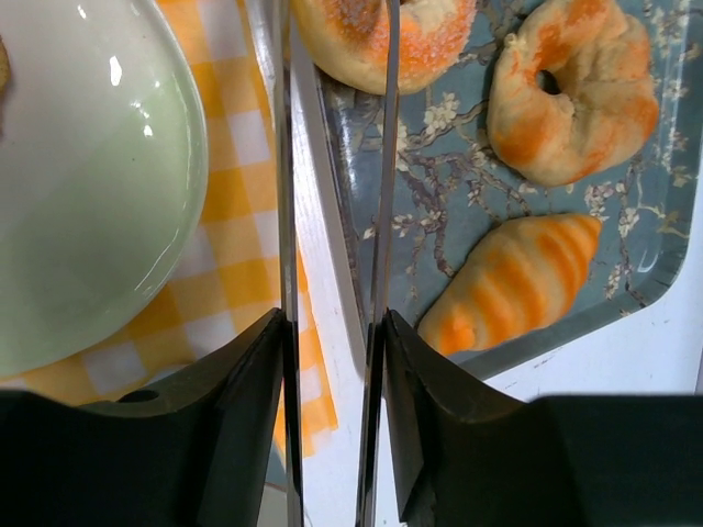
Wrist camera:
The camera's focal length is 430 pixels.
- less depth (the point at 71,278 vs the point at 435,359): the point at 435,359
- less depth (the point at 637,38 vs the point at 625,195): the point at 637,38
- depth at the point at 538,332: 34.8 cm
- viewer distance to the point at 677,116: 33.6 cm
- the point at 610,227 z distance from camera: 34.5 cm
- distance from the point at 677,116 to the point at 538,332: 20.2 cm
